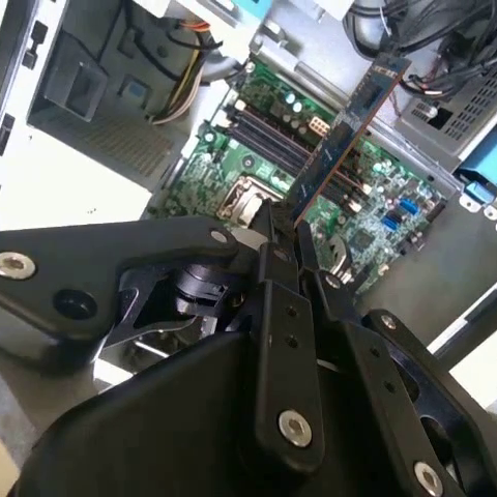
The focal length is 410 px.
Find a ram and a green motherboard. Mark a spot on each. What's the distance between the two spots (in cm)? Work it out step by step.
Ram: at (345, 136), depth ≈ 14.9 cm
Green motherboard: at (253, 155), depth ≈ 39.6 cm
Gap across the image ≈ 6.5 cm
Depth gap = 39.6 - 14.9 = 24.7 cm
Distance = sqrt(gap across the image^2 + depth gap^2) = sqrt(6.5^2 + 24.7^2) = 25.5 cm
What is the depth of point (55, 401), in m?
0.062
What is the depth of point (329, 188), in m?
0.406
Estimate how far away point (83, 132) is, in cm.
27.5
